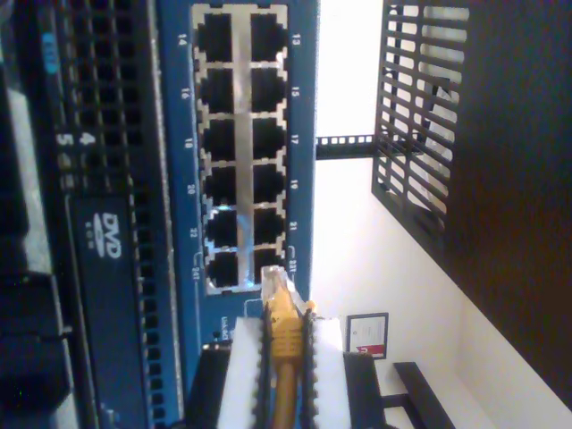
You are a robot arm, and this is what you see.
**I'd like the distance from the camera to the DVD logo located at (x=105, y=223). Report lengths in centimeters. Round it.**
15 centimetres.

